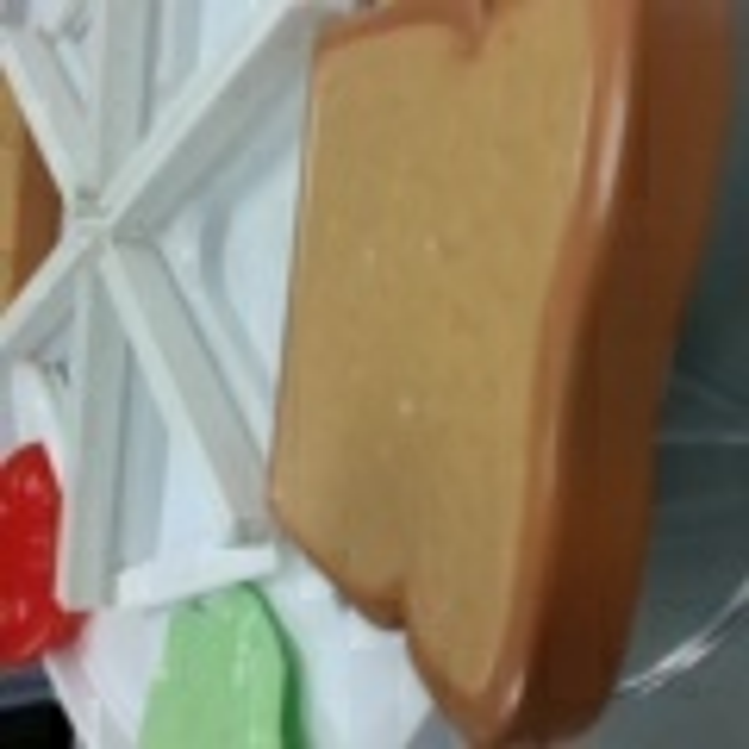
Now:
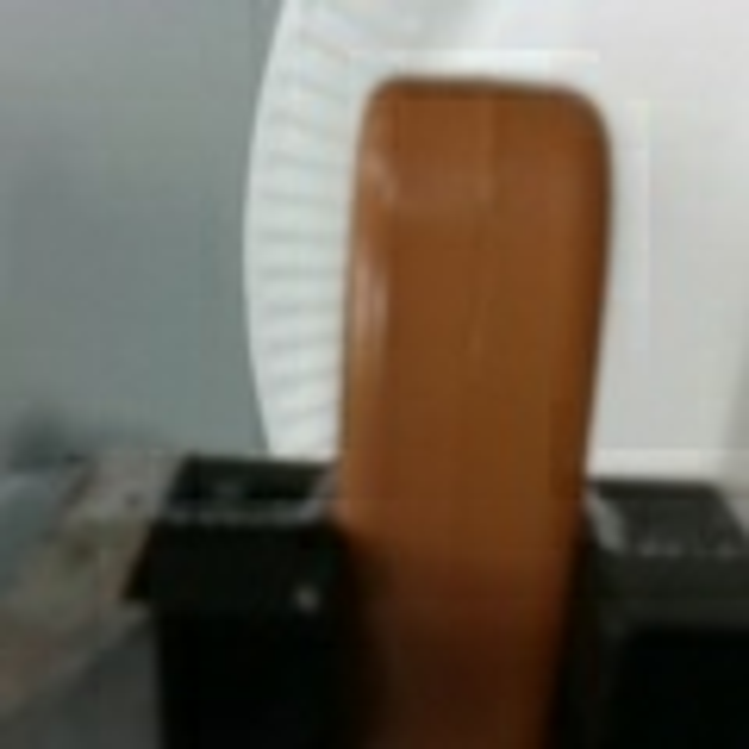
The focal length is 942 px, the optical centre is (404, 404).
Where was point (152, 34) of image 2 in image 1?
out of view
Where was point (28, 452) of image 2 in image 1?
out of view
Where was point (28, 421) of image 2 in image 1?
out of view
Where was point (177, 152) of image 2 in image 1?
out of view
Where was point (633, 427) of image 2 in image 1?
out of view
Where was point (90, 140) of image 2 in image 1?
out of view
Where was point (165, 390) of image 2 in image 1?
out of view
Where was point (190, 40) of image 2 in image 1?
out of view
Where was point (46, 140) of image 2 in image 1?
out of view
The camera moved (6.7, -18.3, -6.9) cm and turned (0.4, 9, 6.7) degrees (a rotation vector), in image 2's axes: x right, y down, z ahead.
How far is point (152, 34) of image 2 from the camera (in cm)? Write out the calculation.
Same point in image 1: out of view, so can't triangulate
Depth by eye ~ 28.2 cm
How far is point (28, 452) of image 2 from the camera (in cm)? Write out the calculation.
Same point in image 1: out of view, so can't triangulate
Depth by eye ~ 35.0 cm
